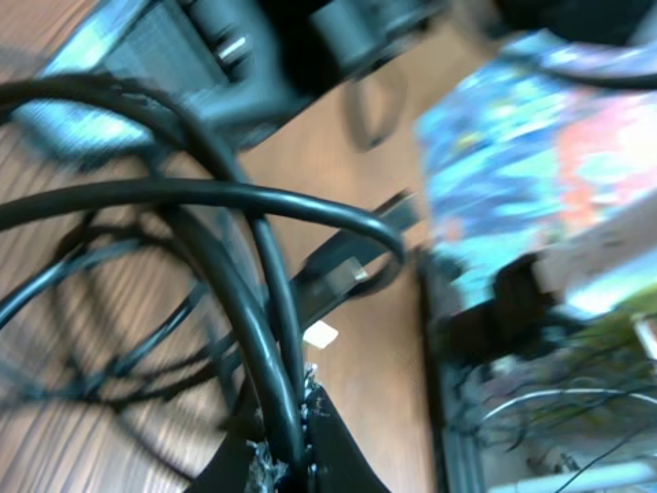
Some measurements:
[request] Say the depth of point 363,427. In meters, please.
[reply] Roughly 0.409 meters from the viewpoint.
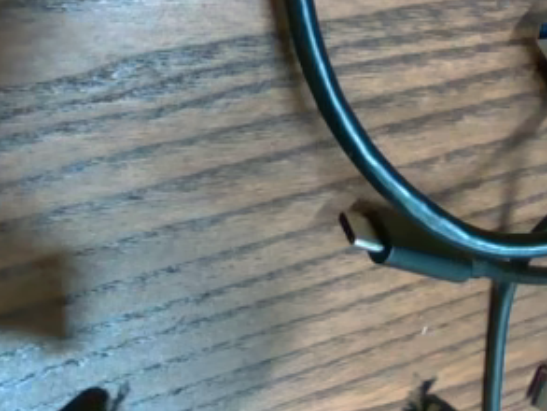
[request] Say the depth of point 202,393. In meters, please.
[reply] Roughly 0.123 meters from the viewpoint.
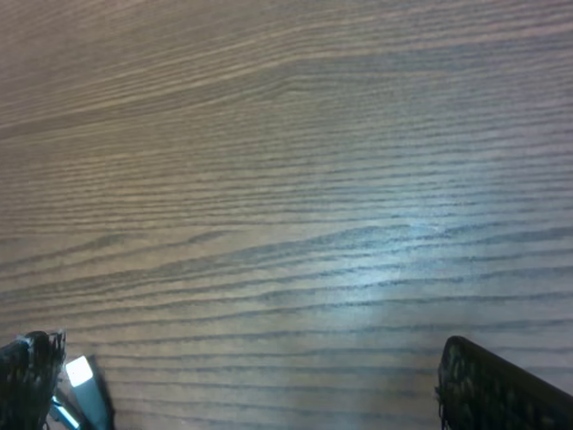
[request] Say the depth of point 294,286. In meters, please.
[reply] Roughly 0.201 meters from the viewpoint.
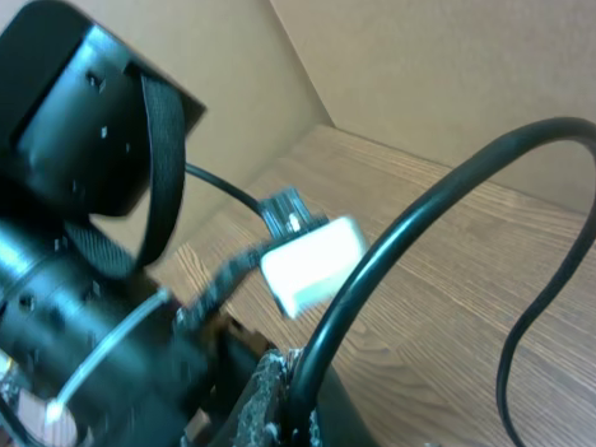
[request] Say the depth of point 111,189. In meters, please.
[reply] Roughly 0.154 meters from the viewpoint.
